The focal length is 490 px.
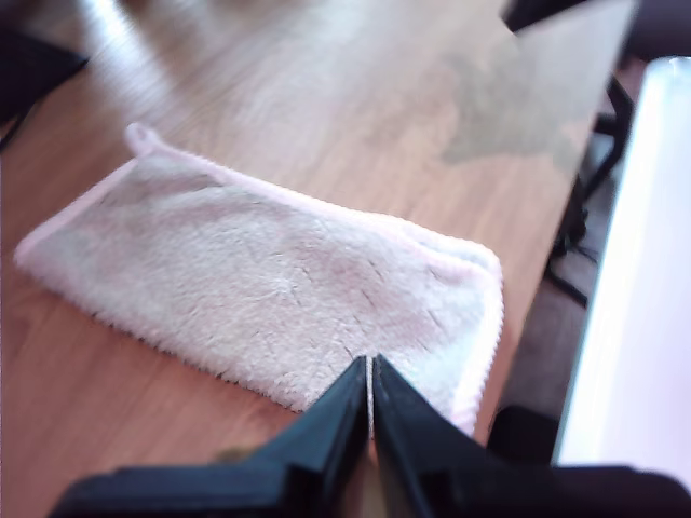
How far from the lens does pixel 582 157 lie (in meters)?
0.364

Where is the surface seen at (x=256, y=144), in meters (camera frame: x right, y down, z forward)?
(-0.076, -0.095, 0.386)

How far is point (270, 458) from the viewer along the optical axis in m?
0.081

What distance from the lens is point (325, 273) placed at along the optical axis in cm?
30.0

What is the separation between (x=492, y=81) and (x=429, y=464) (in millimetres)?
406

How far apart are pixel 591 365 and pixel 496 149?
0.582ft

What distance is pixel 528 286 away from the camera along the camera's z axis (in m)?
0.300

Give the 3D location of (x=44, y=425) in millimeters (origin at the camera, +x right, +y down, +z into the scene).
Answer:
(-164, 86, 261)

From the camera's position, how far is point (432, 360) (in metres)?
0.271

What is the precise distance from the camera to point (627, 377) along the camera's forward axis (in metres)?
0.261

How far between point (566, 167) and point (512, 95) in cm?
9.0

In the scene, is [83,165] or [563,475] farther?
[83,165]

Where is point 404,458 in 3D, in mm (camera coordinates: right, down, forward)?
(9, 33, 84)

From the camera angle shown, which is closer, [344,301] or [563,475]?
[563,475]

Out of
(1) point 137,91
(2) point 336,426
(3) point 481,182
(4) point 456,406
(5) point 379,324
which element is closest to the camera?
(2) point 336,426

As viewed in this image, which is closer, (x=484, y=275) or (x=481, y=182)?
(x=484, y=275)

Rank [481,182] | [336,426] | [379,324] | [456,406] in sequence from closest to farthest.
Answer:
[336,426] → [456,406] → [379,324] → [481,182]

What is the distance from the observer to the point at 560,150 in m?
0.368

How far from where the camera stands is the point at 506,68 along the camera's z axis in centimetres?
43.1

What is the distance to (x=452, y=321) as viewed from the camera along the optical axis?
285 millimetres

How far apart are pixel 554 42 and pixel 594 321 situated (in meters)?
0.293

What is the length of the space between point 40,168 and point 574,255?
3.758 feet

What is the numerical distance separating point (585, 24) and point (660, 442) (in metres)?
0.396
